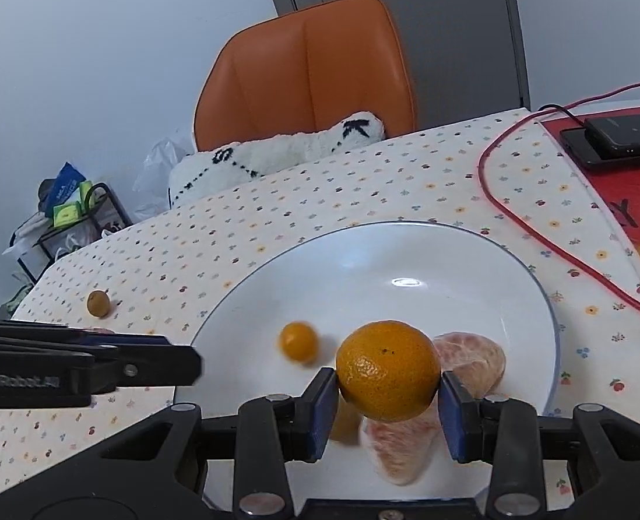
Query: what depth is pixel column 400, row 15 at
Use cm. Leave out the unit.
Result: 141.5
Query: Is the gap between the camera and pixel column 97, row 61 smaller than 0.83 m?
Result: No
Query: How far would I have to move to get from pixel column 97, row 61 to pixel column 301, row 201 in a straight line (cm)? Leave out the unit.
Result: 160.6
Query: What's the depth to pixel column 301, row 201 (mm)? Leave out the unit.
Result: 434
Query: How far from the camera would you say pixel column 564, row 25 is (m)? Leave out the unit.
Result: 1.032
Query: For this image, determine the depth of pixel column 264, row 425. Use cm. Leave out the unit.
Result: 8.4
